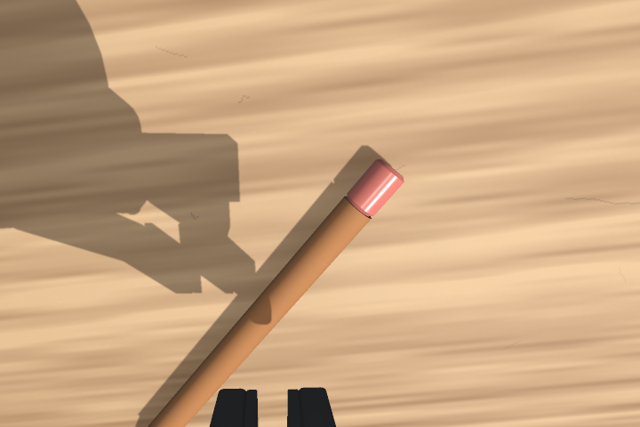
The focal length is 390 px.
Along the tool axis, the pen sits beyond the tool tip by 26 millimeters.
Depth-wise, along the approach, the spot at pixel (x=591, y=205) lies in front of the fingers by 33 millimeters.
Aiming the end effector at the pen requires, in the camera image, a move up.
